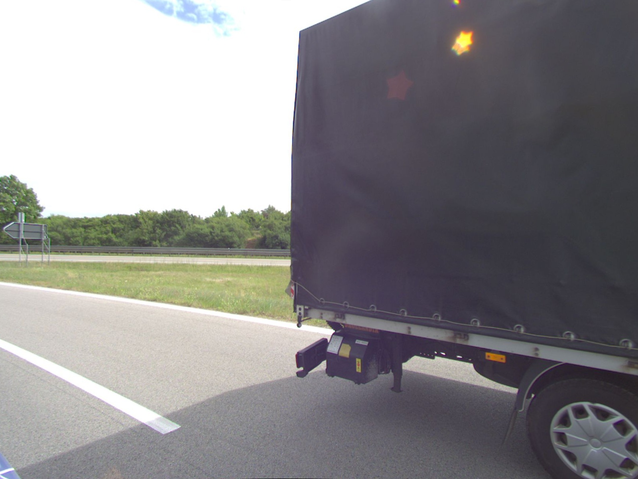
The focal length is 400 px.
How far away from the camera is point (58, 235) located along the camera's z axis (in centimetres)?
5804

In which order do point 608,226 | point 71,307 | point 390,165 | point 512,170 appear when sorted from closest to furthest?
point 608,226, point 512,170, point 390,165, point 71,307

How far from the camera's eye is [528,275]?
2305mm

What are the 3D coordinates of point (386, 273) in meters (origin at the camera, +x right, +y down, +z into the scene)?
(0.48, 0.23, 2.91)

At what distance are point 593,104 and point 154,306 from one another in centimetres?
890

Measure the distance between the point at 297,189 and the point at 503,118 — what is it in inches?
61.8

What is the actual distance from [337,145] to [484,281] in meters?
1.45

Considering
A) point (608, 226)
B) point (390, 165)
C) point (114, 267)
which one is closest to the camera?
point (608, 226)

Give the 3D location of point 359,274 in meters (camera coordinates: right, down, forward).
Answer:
(0.30, 0.25, 3.04)

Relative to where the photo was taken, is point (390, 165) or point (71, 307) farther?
point (71, 307)

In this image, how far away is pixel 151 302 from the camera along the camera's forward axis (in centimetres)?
960

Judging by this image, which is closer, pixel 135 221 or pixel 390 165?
pixel 390 165

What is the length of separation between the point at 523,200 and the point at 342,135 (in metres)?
1.34

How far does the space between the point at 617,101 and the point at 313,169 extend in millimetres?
1954

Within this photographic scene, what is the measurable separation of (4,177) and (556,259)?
270 feet

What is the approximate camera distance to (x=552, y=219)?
227 centimetres

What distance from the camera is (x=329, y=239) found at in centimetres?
306

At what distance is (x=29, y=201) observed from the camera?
64.2m

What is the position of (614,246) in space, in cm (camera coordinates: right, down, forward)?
(147, 3, 210)

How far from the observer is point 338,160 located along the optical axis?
122 inches

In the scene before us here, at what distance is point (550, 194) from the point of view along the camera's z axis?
2306 millimetres

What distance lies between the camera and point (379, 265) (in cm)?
286
